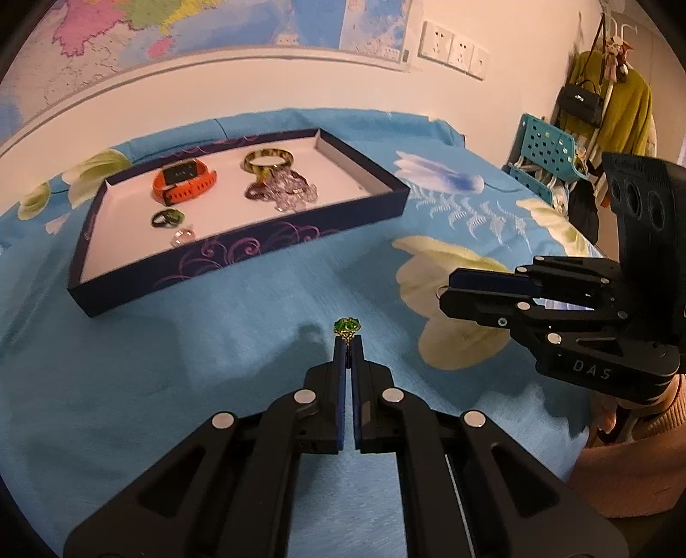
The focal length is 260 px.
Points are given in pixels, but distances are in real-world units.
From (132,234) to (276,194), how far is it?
14.6 centimetres

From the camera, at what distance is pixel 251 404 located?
0.385 ft

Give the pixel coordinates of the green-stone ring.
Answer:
[347, 328]

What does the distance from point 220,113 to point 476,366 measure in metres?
0.430

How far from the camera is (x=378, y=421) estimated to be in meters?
0.071

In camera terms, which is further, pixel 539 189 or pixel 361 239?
pixel 539 189

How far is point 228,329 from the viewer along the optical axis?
0.473ft

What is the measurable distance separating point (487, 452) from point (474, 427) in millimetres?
10

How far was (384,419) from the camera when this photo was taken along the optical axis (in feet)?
0.236

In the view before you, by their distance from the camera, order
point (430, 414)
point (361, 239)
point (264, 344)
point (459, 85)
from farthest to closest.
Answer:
point (459, 85), point (361, 239), point (264, 344), point (430, 414)

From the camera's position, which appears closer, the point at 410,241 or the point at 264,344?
the point at 264,344

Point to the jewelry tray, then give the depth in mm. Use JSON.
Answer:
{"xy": [240, 253], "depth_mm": 176}

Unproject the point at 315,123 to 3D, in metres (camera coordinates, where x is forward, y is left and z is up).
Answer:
(0.372, 0.048, 0.246)

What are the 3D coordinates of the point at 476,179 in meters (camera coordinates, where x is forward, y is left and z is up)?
(0.345, -0.199, 0.147)

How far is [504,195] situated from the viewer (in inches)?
13.63

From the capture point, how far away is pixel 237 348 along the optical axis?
0.451 ft

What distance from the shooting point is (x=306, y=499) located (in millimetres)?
88

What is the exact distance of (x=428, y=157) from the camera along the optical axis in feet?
1.290

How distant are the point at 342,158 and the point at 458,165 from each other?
22.3 centimetres
